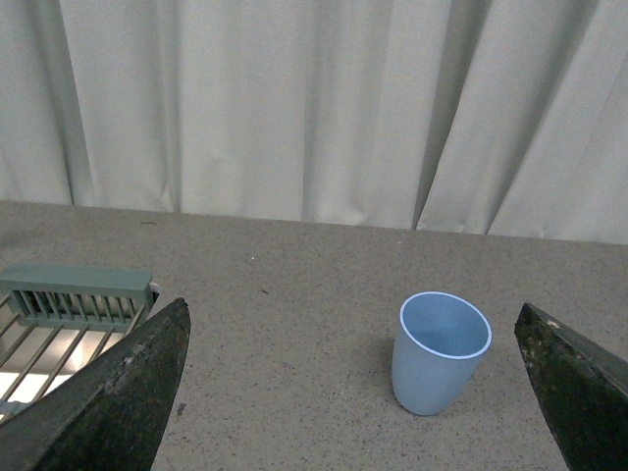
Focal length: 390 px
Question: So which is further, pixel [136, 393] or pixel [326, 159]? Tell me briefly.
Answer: Pixel [326, 159] sits farther back.

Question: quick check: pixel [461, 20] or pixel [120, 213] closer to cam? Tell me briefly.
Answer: Pixel [461, 20], I think.

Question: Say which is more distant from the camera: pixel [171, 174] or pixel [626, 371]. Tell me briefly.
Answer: pixel [171, 174]

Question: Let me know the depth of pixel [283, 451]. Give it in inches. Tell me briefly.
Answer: I'd estimate 13.4 inches.

